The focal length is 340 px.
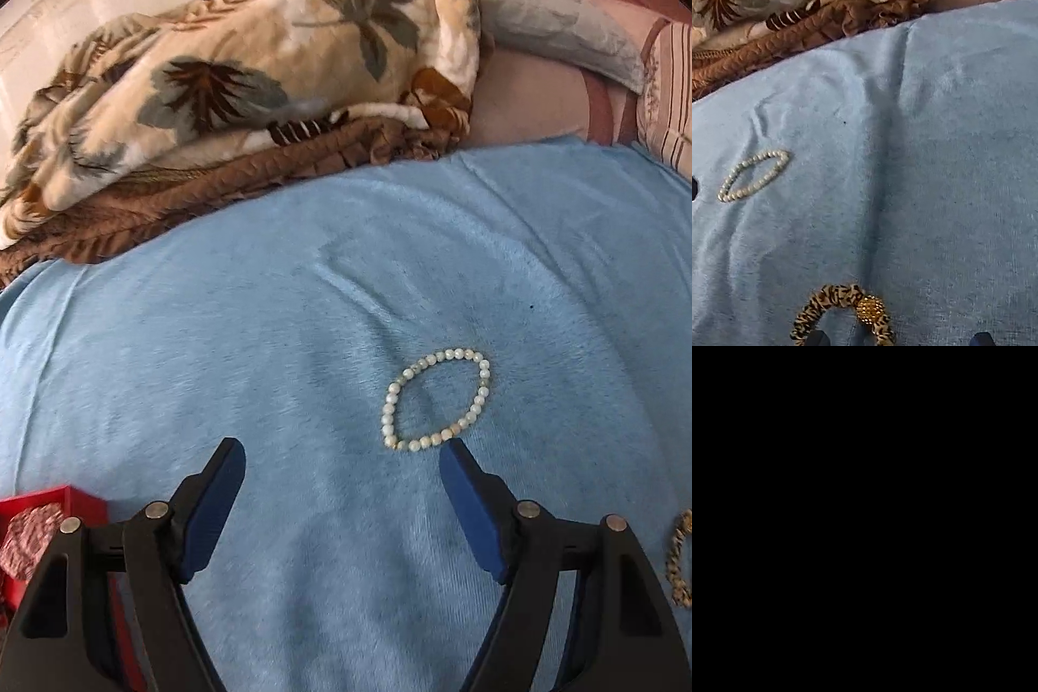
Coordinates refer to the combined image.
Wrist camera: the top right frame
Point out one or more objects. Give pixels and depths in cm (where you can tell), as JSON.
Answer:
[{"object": "pearl bracelet", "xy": [779, 155]}, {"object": "leopard-print scrunchie", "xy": [885, 345], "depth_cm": 13.9}]

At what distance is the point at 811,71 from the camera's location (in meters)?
0.414

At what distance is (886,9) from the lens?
0.458 m

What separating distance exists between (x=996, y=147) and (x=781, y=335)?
176 mm

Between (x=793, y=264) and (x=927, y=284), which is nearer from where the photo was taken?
(x=927, y=284)

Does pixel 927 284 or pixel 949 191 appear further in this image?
pixel 949 191

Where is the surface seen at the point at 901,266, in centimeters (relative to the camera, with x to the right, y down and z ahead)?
(2.0, 5.0, 17.6)

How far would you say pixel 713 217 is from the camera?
27.7cm

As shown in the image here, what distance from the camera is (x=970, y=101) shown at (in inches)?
10.10

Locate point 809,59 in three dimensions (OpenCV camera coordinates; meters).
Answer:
(-0.077, -0.158, 0.451)

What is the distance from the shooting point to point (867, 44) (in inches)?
16.35

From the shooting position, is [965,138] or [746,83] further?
[746,83]

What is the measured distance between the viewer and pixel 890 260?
18.2 cm

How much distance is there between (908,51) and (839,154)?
0.165m

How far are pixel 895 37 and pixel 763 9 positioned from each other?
0.206 metres

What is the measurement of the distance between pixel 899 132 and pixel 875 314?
147mm

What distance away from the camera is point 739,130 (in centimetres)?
37.3

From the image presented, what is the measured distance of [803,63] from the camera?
0.450 meters
